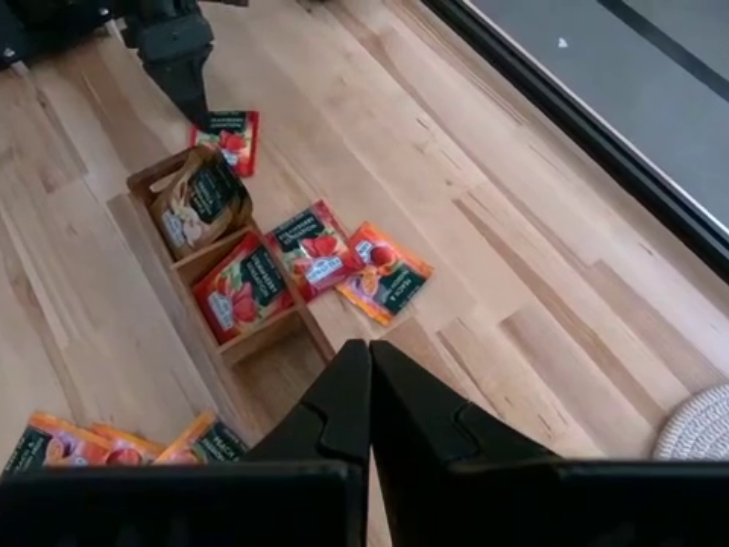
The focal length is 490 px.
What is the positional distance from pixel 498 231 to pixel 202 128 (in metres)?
0.29

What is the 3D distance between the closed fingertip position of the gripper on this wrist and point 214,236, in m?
0.29

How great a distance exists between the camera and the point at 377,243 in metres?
0.43

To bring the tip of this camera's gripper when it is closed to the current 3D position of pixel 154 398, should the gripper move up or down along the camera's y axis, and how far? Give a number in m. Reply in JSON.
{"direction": "down", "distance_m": 0.080}

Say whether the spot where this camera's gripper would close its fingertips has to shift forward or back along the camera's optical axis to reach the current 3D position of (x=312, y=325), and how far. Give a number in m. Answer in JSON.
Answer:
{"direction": "forward", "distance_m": 0.243}

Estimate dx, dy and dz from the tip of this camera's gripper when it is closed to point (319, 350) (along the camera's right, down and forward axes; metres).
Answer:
(-0.037, 0.039, 0.259)

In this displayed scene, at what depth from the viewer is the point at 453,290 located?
42.2 centimetres

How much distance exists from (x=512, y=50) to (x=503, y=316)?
0.28 meters

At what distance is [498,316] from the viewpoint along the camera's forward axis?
41.5 cm

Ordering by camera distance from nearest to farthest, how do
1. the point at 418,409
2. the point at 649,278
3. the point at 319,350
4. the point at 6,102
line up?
the point at 418,409 → the point at 319,350 → the point at 649,278 → the point at 6,102

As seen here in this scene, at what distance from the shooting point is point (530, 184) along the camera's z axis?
468 millimetres

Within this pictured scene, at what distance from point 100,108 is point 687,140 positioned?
1.71m

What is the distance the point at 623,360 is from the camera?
1.326 feet

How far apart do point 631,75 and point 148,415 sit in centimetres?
185.7

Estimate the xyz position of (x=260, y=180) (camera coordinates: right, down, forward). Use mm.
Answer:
(-99, -88, 460)

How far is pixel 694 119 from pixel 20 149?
1.85m

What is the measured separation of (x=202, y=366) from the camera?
38.6 cm

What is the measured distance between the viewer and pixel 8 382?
373 millimetres

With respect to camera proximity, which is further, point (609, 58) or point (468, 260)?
point (609, 58)

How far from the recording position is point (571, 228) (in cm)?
45.1

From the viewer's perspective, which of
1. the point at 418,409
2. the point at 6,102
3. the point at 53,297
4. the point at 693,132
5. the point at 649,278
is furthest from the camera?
the point at 693,132

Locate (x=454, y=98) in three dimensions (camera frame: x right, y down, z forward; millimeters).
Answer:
(90, -178, 507)

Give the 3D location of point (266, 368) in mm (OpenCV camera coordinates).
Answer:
(-77, 74, 382)

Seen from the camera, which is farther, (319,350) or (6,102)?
(6,102)

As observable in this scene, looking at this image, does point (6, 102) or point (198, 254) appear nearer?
point (198, 254)

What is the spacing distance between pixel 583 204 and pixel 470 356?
7.20 inches

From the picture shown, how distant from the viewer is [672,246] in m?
0.45
